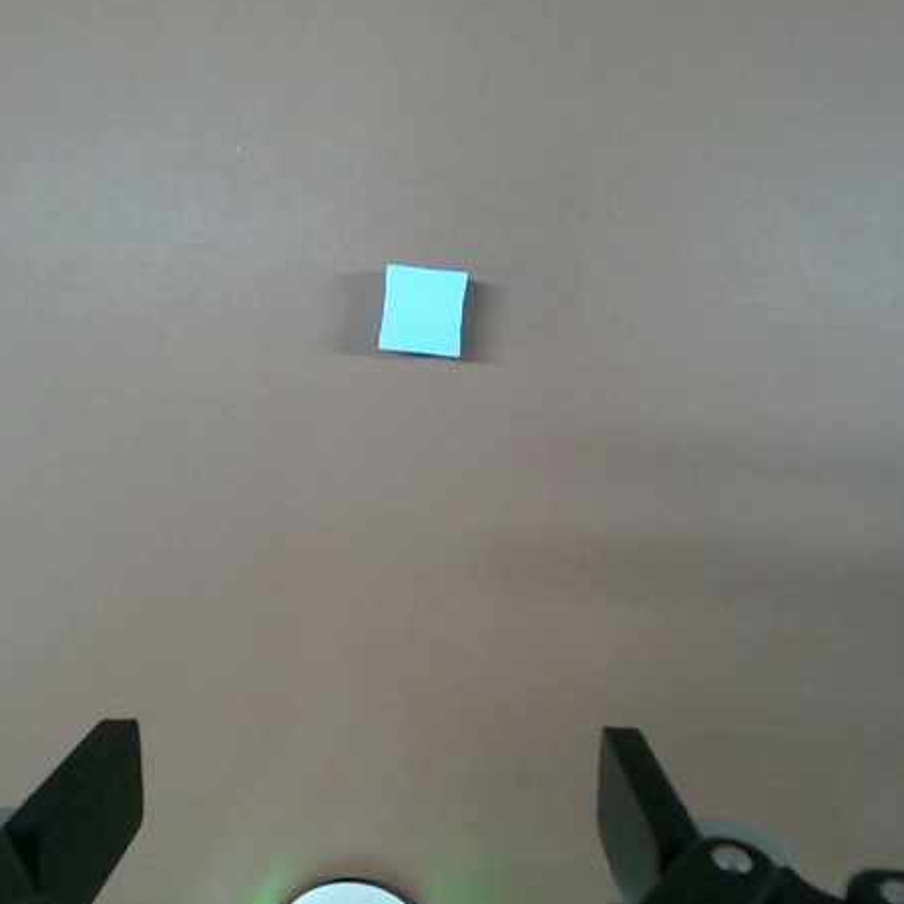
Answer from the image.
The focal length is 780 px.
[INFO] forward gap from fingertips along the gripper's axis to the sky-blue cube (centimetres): 41.3
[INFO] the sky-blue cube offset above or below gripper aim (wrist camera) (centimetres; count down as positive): -15.5
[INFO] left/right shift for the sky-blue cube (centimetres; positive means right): 1.3
